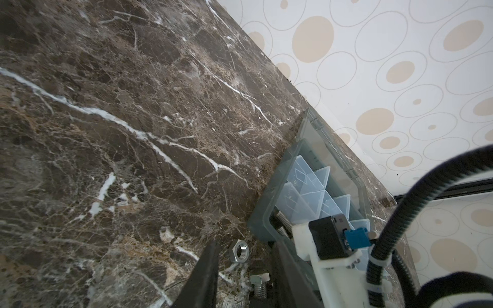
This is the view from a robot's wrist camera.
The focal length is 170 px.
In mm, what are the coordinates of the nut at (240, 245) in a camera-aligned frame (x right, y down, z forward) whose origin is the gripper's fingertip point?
(-5, 61, 132)
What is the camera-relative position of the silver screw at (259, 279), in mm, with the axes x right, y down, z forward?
(18, 149, 219)
